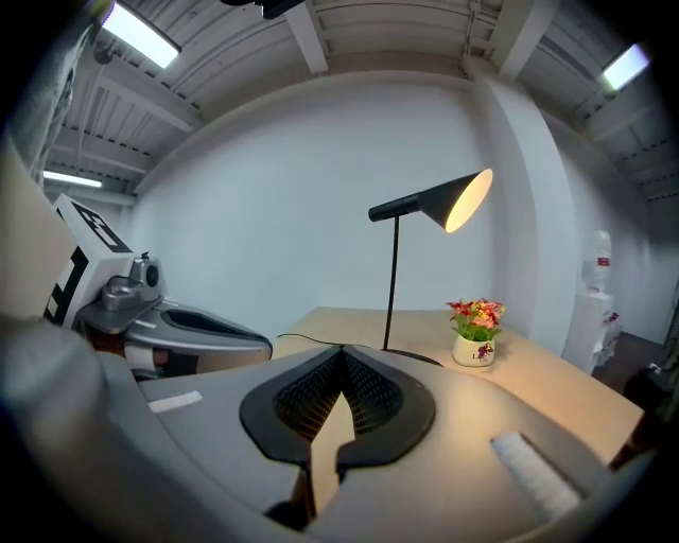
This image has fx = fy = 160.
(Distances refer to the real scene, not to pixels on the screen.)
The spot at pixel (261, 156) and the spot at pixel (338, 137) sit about 64 cm from each other.
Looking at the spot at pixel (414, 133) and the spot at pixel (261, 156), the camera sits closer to the spot at pixel (414, 133).
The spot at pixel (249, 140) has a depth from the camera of 108 cm.
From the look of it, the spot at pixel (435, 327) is 62 cm from the camera.
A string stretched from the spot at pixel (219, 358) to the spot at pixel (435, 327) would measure 76 cm.
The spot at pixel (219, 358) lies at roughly 8 cm from the camera.
